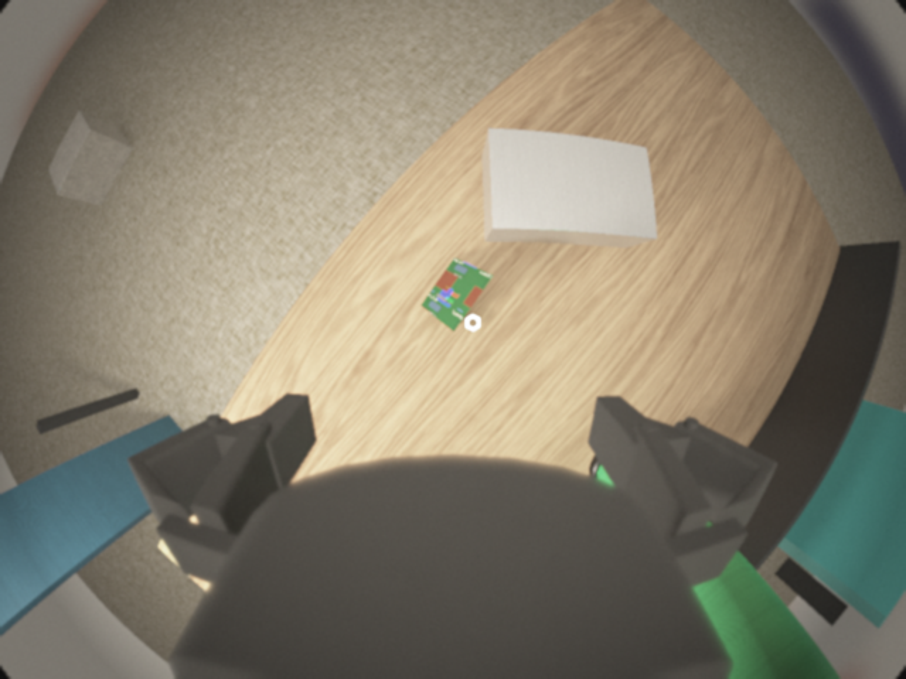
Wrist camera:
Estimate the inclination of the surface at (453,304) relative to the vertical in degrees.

37 degrees

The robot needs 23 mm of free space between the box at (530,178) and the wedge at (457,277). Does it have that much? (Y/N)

Y

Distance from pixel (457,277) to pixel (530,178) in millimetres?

156 mm

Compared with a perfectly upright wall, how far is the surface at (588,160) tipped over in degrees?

90 degrees

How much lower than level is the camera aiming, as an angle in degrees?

84 degrees

